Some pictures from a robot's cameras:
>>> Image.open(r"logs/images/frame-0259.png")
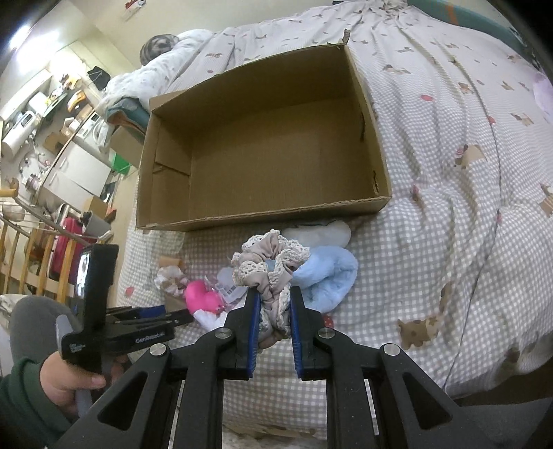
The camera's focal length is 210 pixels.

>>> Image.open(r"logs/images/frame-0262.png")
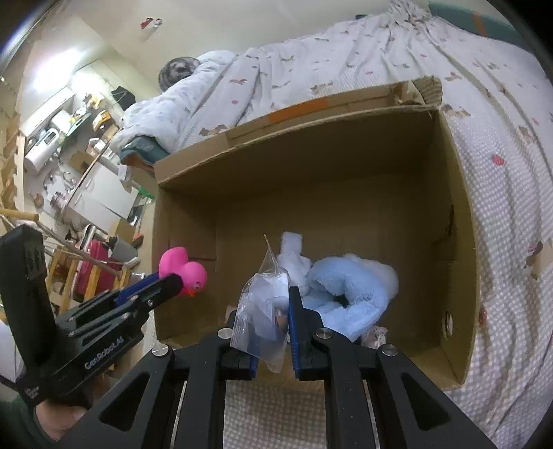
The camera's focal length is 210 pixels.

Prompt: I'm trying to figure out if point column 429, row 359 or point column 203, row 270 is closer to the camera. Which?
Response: point column 429, row 359

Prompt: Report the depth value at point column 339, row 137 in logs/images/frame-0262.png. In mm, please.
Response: 142

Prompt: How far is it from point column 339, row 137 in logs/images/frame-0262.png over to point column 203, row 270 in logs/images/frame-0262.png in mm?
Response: 161

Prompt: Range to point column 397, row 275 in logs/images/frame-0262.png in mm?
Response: 180

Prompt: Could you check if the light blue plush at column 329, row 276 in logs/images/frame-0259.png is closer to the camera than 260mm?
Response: Yes.

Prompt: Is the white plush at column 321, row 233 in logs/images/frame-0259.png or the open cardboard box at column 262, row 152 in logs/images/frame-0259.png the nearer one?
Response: white plush

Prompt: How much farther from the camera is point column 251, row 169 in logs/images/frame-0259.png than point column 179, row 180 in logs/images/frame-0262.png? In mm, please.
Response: 78

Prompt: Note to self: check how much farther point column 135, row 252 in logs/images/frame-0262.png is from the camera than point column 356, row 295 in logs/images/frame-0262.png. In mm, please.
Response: 1469

